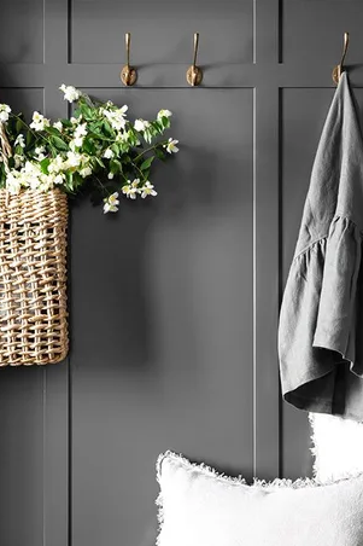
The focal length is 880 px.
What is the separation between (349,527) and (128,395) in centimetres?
64

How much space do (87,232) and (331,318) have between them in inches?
25.7

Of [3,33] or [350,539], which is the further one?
[3,33]

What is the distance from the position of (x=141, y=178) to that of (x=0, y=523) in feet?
3.06

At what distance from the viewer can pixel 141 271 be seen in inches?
87.7

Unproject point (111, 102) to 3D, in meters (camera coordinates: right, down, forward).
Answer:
(-0.18, -0.43, 2.22)

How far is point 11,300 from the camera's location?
78.7 inches

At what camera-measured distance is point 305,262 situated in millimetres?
2098

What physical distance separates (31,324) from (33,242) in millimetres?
187

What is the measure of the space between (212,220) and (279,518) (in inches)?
29.8

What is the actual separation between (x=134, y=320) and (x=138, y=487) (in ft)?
1.37

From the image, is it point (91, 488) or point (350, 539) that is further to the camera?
point (91, 488)

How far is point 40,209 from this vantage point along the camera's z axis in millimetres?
2010

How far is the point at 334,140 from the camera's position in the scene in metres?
2.15

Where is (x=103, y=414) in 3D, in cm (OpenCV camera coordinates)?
(-20, 36, 220)

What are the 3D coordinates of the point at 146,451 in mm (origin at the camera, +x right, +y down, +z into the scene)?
(-88, 447, 2202)

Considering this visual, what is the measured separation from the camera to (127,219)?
2231mm

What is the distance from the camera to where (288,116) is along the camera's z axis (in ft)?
7.39

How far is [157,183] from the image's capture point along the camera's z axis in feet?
7.34

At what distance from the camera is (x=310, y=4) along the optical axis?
2.27 m
